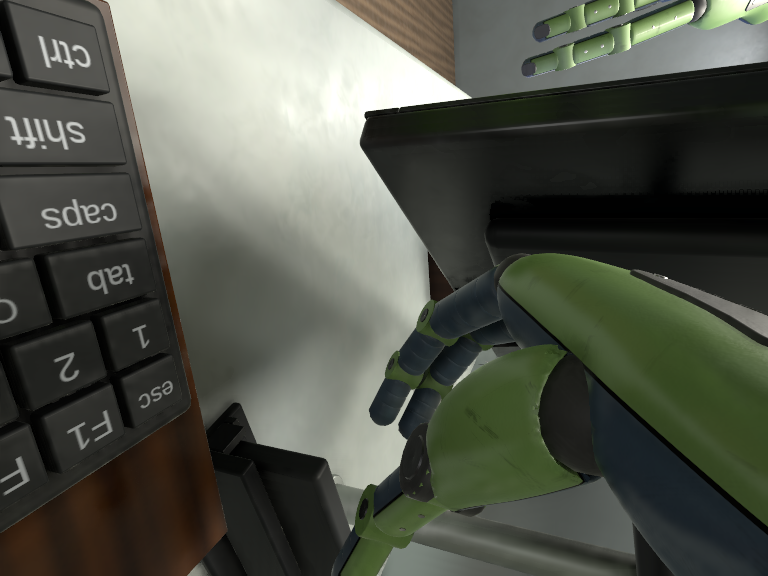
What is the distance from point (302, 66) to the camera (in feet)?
1.177

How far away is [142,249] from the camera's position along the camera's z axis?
0.405 ft

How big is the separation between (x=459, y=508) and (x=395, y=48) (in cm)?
58.5

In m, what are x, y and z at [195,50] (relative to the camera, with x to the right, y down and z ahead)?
(-0.117, -0.147, 0.255)

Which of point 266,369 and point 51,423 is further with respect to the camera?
point 266,369

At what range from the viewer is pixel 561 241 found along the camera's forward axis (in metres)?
0.247

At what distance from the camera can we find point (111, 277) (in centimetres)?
11.5

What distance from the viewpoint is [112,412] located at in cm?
11.6

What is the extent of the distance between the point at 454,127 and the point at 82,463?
0.200m

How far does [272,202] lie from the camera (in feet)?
1.068

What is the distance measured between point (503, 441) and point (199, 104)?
26.8 centimetres

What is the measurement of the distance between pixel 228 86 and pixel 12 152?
216mm

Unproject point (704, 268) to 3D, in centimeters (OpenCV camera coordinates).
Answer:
(18.1, -1.1, 23.3)

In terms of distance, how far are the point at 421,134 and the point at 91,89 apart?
14.7cm

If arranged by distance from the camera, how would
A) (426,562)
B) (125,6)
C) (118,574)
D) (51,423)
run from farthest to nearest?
(426,562) > (125,6) > (118,574) > (51,423)

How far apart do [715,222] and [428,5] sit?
440.6cm

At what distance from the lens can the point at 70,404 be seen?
0.106 meters

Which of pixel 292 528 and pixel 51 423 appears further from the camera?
pixel 292 528

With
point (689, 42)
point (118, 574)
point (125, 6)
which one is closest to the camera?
point (118, 574)

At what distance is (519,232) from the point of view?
256mm

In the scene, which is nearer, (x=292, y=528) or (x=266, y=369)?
(x=292, y=528)

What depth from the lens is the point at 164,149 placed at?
23.6 centimetres

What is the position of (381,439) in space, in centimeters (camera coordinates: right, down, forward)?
(-0.3, 19.8, 53.8)
